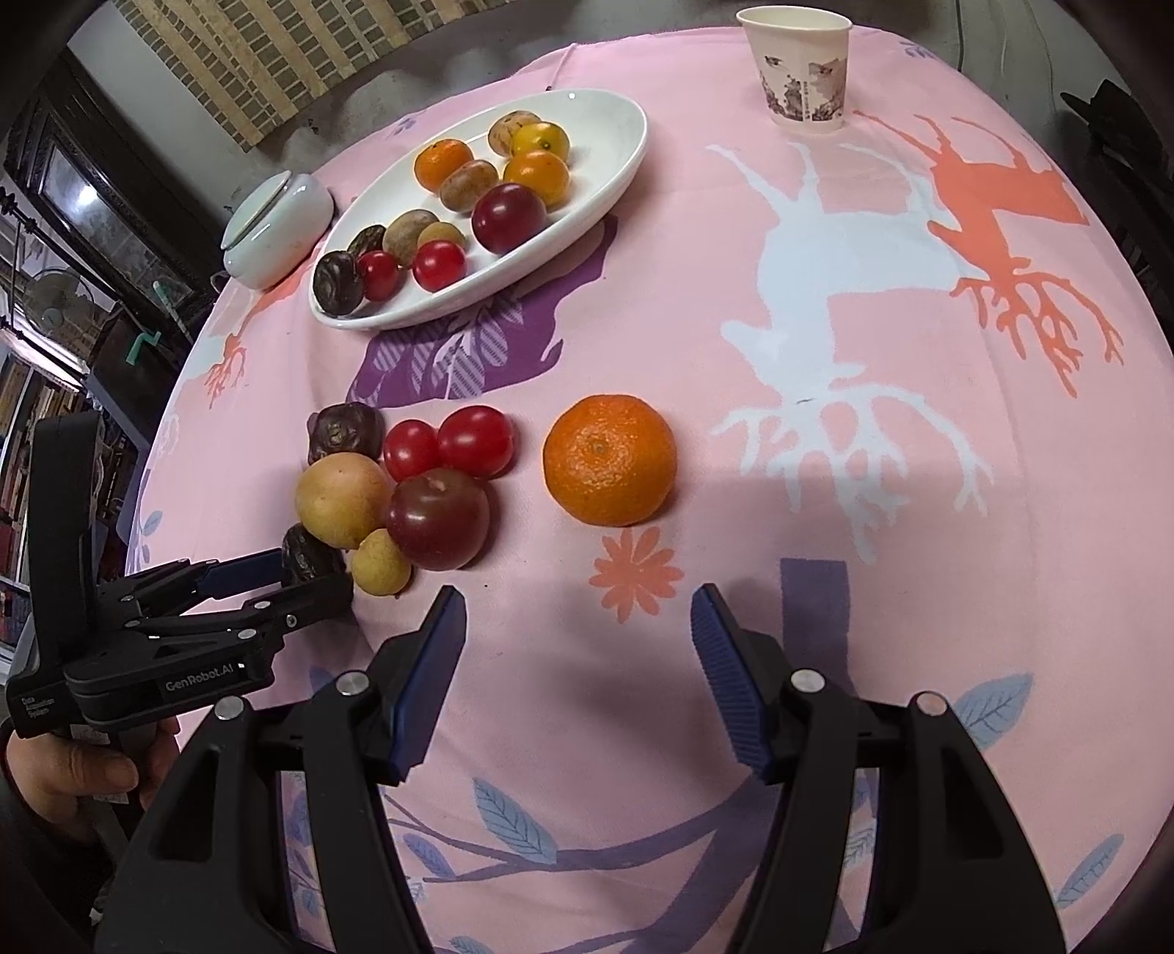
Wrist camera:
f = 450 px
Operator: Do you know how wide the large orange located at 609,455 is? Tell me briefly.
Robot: Somewhere near 4.4 cm.
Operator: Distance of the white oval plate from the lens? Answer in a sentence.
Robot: The camera is 24.2 cm from the white oval plate.
